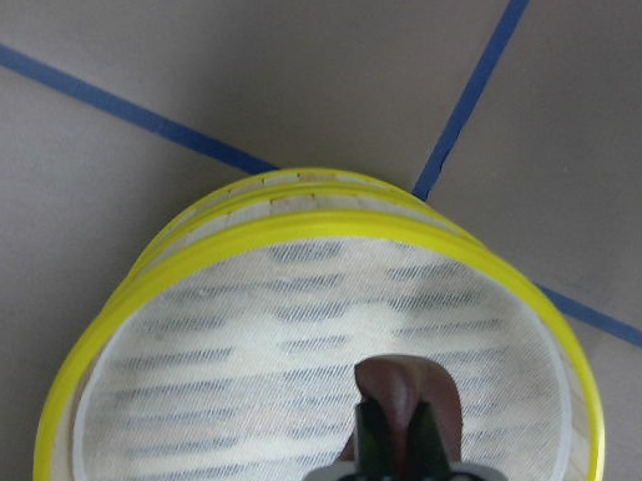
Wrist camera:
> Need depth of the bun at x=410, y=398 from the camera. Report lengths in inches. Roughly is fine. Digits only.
6
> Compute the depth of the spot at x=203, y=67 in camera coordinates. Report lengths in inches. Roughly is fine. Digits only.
12
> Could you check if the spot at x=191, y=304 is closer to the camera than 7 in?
No
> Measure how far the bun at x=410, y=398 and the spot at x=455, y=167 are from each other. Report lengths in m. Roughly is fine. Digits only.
0.20
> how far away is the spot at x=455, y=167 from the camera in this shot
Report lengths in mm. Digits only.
322
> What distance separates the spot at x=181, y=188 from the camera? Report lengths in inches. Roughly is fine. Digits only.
12
